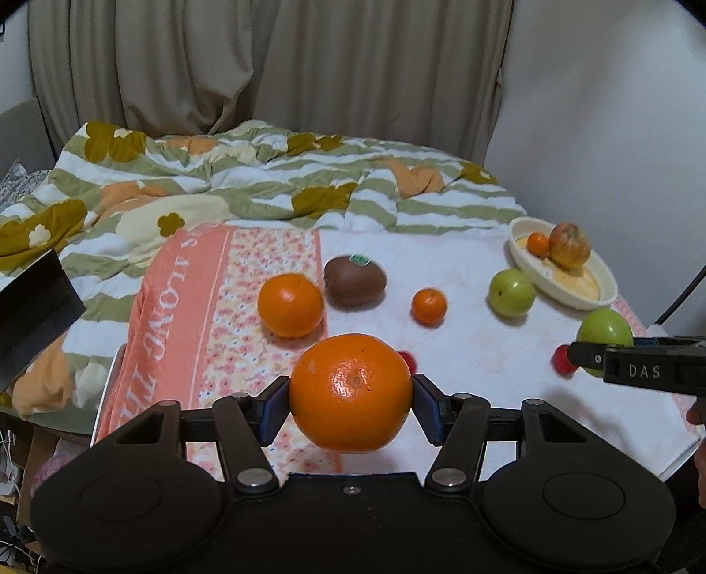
The depth of the spot at pixel (324,84) is 1.178 m.
In camera coordinates, the spot at pixel (173,524) has a depth of 0.042 m.
The distance from the camera to the spot at pixel (287,212) comes out to 0.761 m.
For the spot at pixel (281,78) versus the spot at pixel (515,405), the deeper object is the spot at pixel (281,78).
As far as I can tell, the spot at pixel (261,277) is 0.341 m from the camera.
